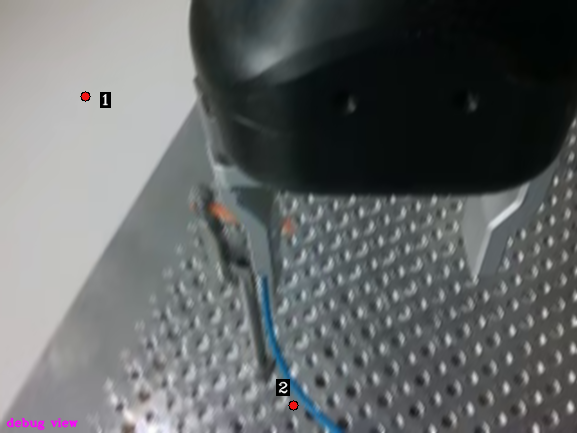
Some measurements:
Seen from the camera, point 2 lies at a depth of 13 inches.
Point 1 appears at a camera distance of 19 inches.
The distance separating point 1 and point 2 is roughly 13 inches.
